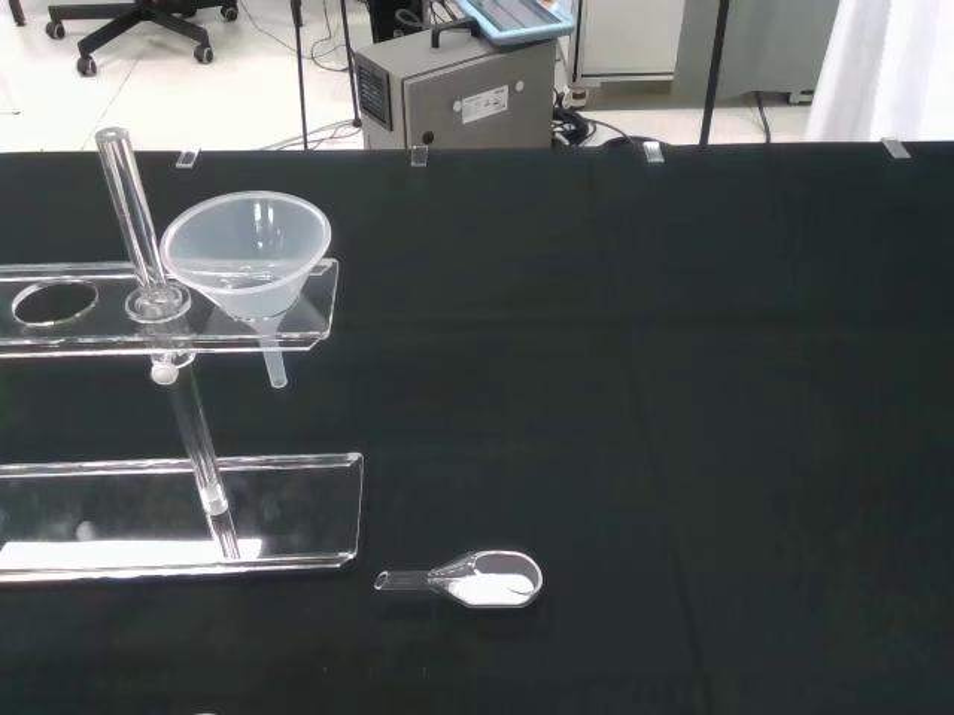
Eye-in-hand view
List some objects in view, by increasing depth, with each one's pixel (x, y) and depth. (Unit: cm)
1. clear glass tube: [118, 161]; 45.9 cm
2. white plastic funnel: [252, 255]; 53.6 cm
3. clear glass tube: [196, 435]; 58.7 cm
4. glass weighing scoop: [476, 578]; 58.8 cm
5. clear acrylic rack: [206, 511]; 62.7 cm
6. white curtain: [887, 70]; 128.4 cm
7. gray metal box: [468, 91]; 177.4 cm

